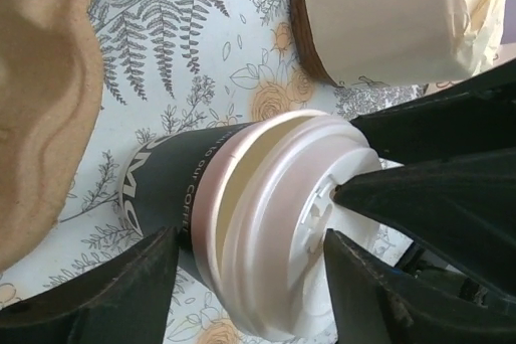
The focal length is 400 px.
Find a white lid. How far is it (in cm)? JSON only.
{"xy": [273, 271], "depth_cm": 13.6}
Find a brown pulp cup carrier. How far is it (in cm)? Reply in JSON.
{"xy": [23, 59], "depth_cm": 14.3}
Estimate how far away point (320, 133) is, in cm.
14.5
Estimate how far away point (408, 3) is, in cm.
22.5
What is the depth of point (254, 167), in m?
0.137
